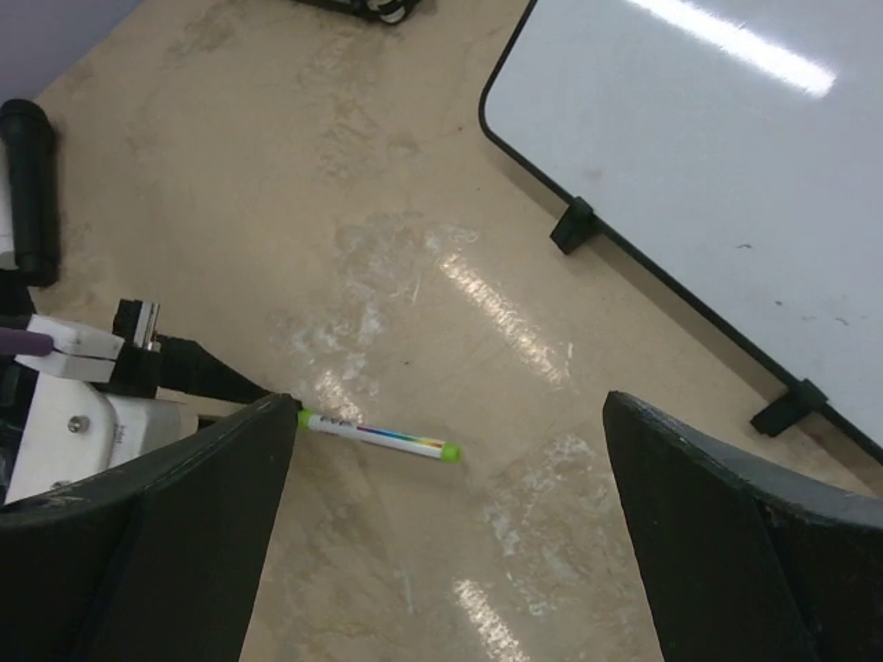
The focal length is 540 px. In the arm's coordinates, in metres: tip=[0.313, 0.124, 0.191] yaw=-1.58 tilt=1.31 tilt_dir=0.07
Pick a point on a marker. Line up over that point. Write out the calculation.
Marker: at (424, 447)
Spot straight below the gripper: (541, 495)
Offset right in the picture: about -0.059 m
Offset up in the picture: about 0.024 m
Picture right, in the arm's axes = (cos(yaw), sin(yaw)) = (cos(-1.58), sin(-1.58)) = (-0.009, -1.000)
Picture up, in the arm's axes = (-sin(yaw), cos(yaw)) = (1.000, -0.009)
Move = offset right * picture right + offset up * picture up = -0.059 * (-0.009, -1.000) + 0.024 * (1.000, -0.009) = (0.025, 0.059) m
Target = tip + move = (0.313, 0.124) + (0.025, 0.059) = (0.338, 0.183) m
Length of the move = sqrt(0.025^2 + 0.059^2) = 0.064 m
Lined up to begin with (within 0.02 m)? 0.064 >= 0.02, so no
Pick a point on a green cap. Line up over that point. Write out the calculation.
Green cap: at (451, 451)
Spot straight below the gripper: (541, 495)
Offset right in the picture: about -0.047 m
Offset up in the picture: about 0.025 m
Picture right, in the arm's axes = (cos(yaw), sin(yaw)) = (cos(-1.58), sin(-1.58)) = (-0.009, -1.000)
Picture up, in the arm's axes = (-sin(yaw), cos(yaw)) = (1.000, -0.009)
Move = offset right * picture right + offset up * picture up = -0.047 * (-0.009, -1.000) + 0.025 * (1.000, -0.009) = (0.025, 0.047) m
Target = tip + move = (0.313, 0.124) + (0.025, 0.047) = (0.338, 0.171) m
Length of the move = sqrt(0.025^2 + 0.047^2) = 0.053 m
Lined up to begin with (within 0.02 m)? 0.053 >= 0.02, so no
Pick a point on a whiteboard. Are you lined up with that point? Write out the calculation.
Whiteboard: at (715, 124)
Spot straight below the gripper: (541, 495)
Offset right in the picture: about 0.111 m
Offset up in the picture: about 0.163 m
Picture right, in the arm's axes = (cos(yaw), sin(yaw)) = (cos(-1.58), sin(-1.58)) = (-0.009, -1.000)
Picture up, in the arm's axes = (-sin(yaw), cos(yaw)) = (1.000, -0.009)
Move = offset right * picture right + offset up * picture up = 0.111 * (-0.009, -1.000) + 0.163 * (1.000, -0.009) = (0.162, -0.112) m
Target = tip + move = (0.313, 0.124) + (0.162, -0.112) = (0.475, 0.012) m
Length of the move = sqrt(0.162^2 + (-0.112)^2) = 0.197 m
Lined up (within 0.02 m)? 0.197 >= 0.02, so no
